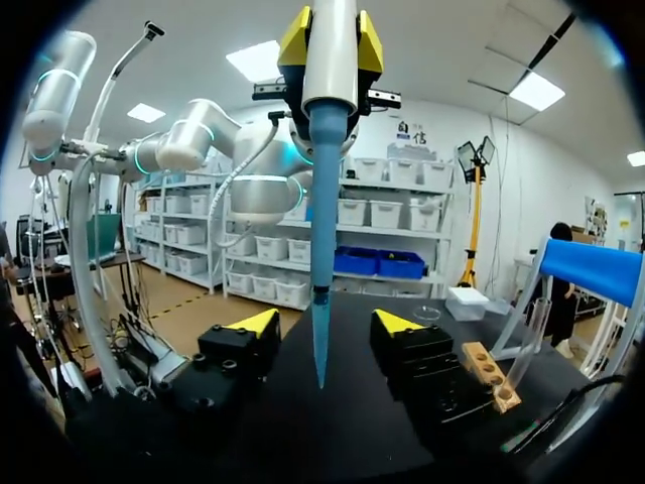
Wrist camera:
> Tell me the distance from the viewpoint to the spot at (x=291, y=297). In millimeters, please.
2027 mm
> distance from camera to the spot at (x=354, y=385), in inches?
11.1 in
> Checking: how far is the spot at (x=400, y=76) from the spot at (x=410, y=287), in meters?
2.346 m
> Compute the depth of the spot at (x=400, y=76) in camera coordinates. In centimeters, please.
172.6 cm
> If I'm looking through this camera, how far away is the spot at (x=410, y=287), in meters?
2.164 m
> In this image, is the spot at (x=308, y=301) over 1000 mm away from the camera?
Yes
